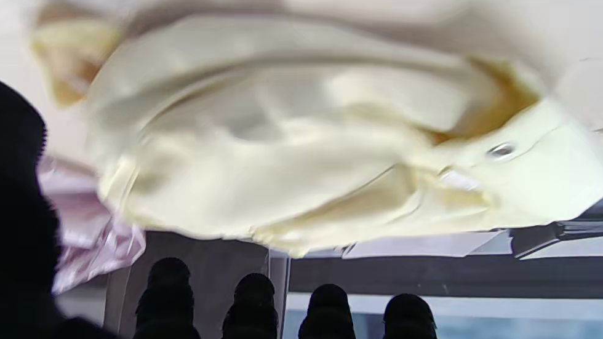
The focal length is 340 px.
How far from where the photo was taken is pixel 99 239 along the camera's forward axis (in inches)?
16.02

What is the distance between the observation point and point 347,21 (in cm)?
17.4

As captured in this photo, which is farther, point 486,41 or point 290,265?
point 290,265

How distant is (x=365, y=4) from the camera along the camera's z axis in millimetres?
164

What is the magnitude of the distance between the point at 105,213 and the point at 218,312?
31.4 cm

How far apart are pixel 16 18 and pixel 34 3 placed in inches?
0.74

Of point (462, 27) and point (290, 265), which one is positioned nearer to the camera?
point (462, 27)

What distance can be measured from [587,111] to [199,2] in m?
0.315

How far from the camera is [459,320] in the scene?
1.800ft

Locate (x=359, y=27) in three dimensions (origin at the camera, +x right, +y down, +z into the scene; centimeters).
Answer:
(3.0, -7.4, 17.9)

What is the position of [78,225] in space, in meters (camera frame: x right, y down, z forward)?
(-0.266, 0.067, 0.373)

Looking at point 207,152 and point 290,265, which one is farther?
point 290,265

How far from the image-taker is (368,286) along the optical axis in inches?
23.27

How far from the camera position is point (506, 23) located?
0.185 meters

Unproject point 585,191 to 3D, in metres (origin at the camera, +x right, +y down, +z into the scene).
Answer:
(0.150, 0.011, 0.198)

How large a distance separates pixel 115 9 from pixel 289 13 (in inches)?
3.37

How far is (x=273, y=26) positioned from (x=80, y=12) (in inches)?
3.82

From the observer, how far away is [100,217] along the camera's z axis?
389mm

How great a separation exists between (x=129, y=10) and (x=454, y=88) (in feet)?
0.526

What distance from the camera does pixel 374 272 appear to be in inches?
23.45

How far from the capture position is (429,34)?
0.616 feet
